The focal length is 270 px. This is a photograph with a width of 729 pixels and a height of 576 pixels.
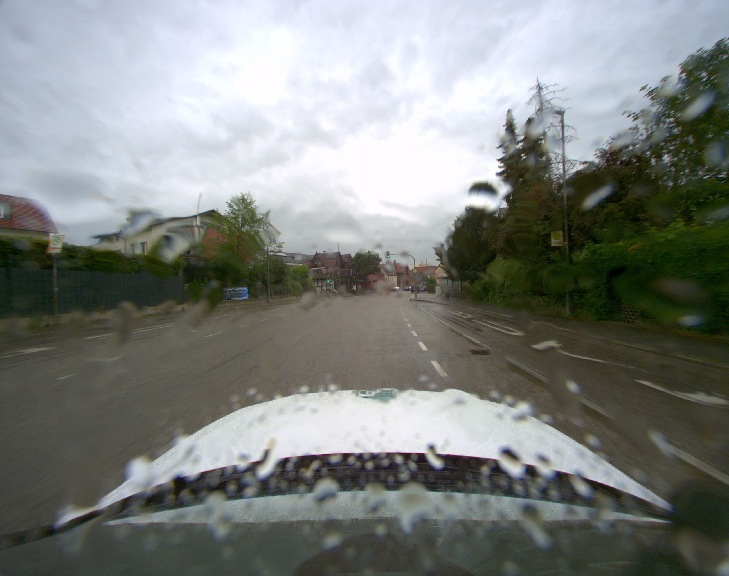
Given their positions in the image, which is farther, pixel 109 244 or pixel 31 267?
pixel 109 244

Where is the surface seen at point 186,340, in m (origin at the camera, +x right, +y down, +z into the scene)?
(-5.28, 1.54, 7.85)

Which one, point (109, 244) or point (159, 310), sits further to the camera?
point (109, 244)

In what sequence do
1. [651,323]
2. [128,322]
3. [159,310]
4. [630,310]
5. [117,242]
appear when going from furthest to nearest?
1. [117,242]
2. [159,310]
3. [128,322]
4. [630,310]
5. [651,323]

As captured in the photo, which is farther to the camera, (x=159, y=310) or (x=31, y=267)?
(x=159, y=310)

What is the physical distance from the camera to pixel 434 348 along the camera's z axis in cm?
697

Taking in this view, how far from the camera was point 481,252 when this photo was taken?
74.4ft

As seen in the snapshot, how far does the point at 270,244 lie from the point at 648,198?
26191 mm

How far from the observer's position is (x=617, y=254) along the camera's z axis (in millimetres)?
8498

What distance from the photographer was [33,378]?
4.66 metres

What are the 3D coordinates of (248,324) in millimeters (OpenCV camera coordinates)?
(-5038, 1583, 11349)

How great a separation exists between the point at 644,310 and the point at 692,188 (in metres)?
4.37

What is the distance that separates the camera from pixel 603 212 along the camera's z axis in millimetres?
9362

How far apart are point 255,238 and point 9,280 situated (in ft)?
54.3

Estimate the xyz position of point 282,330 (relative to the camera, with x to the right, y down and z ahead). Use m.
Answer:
(-3.22, 1.59, 10.11)

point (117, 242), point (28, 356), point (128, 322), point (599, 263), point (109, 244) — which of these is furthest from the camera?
point (109, 244)

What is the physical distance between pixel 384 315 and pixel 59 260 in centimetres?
1377

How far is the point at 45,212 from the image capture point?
29563 mm

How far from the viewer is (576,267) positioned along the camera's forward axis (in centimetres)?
1007

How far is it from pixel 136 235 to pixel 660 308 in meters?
40.9

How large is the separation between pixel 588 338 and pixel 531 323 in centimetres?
294

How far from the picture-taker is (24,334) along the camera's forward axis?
821 cm

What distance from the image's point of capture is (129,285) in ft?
42.8
